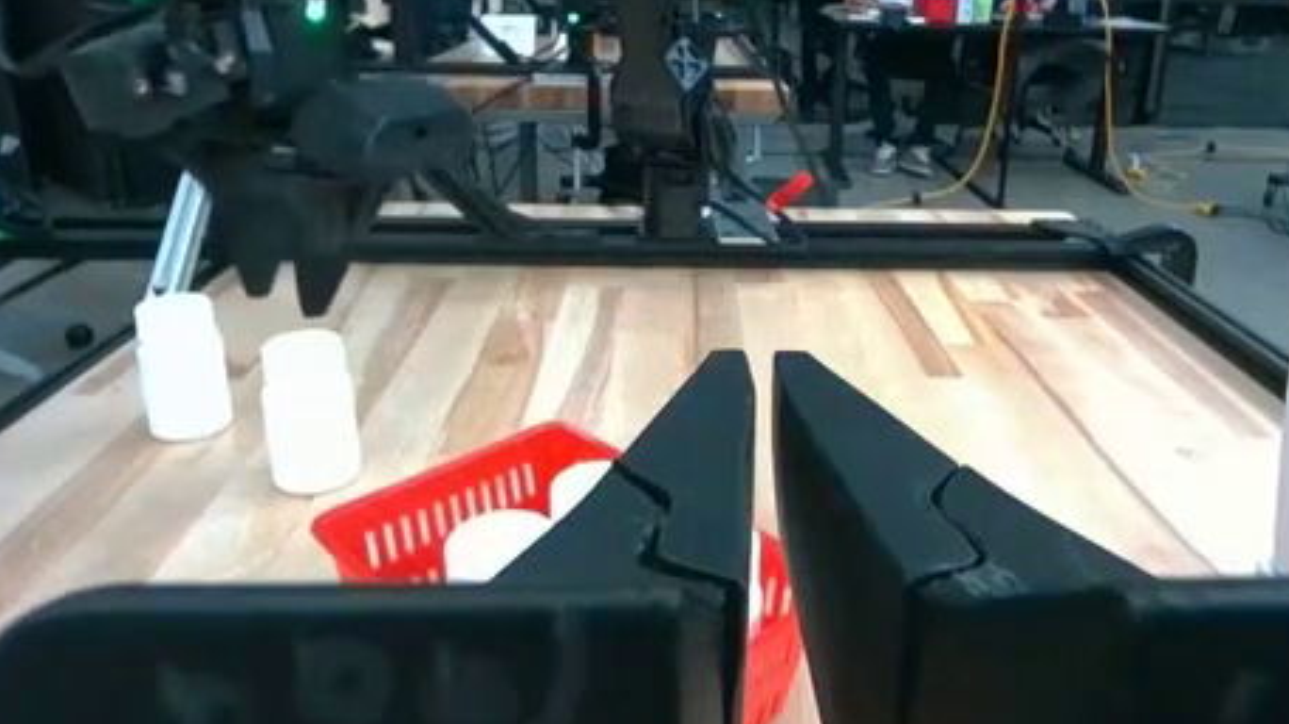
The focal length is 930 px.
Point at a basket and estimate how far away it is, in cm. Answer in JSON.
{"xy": [380, 533], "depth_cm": 33.7}
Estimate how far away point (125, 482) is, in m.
0.445
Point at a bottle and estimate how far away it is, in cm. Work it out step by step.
Location: (185, 388)
Endpoints: (172, 296), (193, 438)
Size in pixels = sqrt((193 - 172)^2 + (438 - 296)^2) = 144 px
Physical size: about 7.6 cm
Depth = focal length * physical size / size in pixels = 930 * 7.6 / 144 = 49.1 cm
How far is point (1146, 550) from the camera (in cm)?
41.0
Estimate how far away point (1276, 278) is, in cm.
307.1
